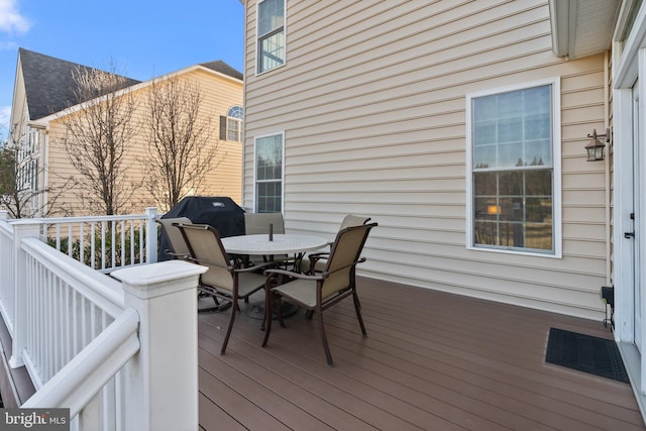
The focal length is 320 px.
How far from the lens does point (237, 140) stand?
468 inches

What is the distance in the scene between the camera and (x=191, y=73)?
33.9 feet

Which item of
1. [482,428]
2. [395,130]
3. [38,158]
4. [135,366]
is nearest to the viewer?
[135,366]

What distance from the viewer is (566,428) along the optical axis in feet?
5.52

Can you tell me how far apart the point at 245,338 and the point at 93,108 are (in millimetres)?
8474

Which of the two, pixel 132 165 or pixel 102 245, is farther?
pixel 132 165

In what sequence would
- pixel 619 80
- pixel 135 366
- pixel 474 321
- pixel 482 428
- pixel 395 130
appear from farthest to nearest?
pixel 395 130 > pixel 474 321 > pixel 619 80 > pixel 482 428 > pixel 135 366

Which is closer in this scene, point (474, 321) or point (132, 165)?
point (474, 321)

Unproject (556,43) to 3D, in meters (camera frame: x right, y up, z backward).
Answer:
(2.18, 1.60, -2.94)

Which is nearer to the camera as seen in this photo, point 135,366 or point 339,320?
point 135,366

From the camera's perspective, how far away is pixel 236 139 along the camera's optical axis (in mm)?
11859

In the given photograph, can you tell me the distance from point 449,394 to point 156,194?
373 inches

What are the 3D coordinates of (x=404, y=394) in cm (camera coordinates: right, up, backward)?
(51, -112, -199)

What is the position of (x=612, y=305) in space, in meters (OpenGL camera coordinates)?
(2.59, -0.80, -2.83)

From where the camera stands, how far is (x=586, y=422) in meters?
1.73

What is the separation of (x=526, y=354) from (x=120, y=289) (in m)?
2.80

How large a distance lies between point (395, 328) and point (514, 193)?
6.69ft

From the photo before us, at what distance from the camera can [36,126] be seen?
8.20 metres

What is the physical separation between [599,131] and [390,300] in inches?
107

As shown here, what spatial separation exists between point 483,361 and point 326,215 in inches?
137

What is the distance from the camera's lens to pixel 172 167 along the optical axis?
8531 millimetres

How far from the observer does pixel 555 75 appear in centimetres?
327

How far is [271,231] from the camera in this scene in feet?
12.0
